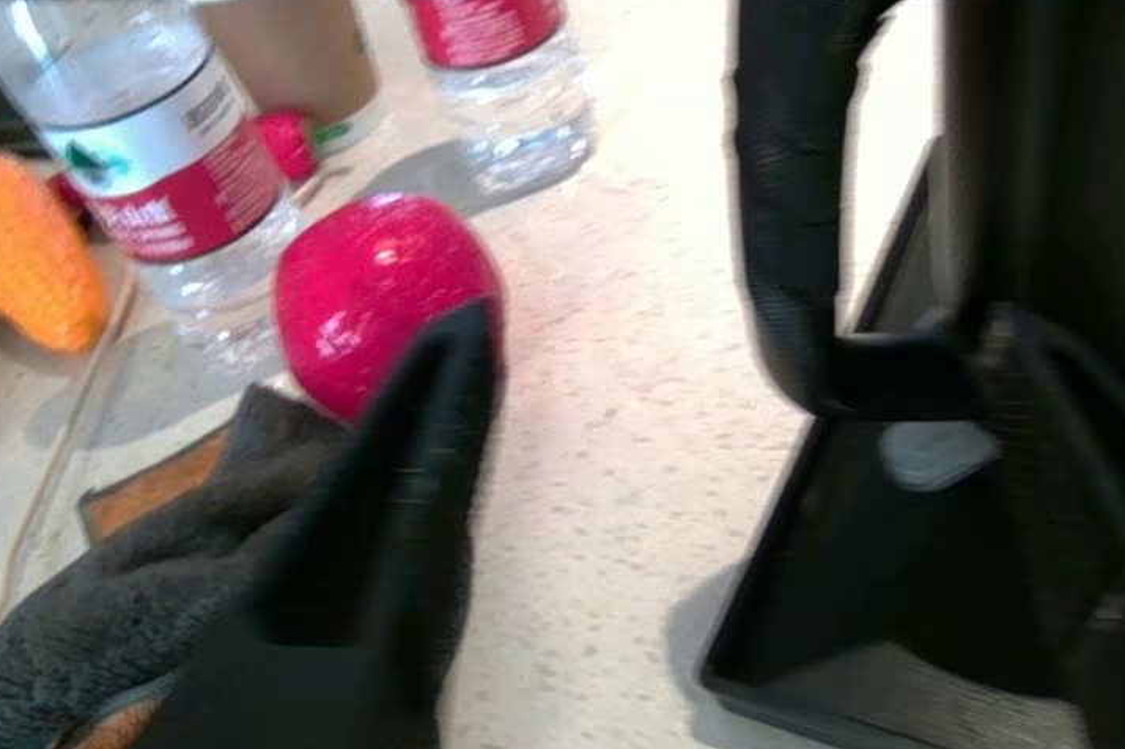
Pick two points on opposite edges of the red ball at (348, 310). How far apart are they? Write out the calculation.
True size ≈ 7.4 cm
Endpoints: (287, 362), (459, 217)
Size in pixels = √((459 - 287)² + (362 - 217)²) = 225 px
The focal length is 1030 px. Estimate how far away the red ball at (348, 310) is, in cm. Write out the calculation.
Depth = focal length · true size / size in pixels = 1030 · 7.4 / 225 = 33.9 cm
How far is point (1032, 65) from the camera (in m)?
0.198
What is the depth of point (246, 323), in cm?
38.8
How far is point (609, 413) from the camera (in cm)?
35.6
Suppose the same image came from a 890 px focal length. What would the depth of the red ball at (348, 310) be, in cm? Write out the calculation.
Depth = focal length · true size / size in pixels = 890 · 7.4 / 225 = 29.3 cm
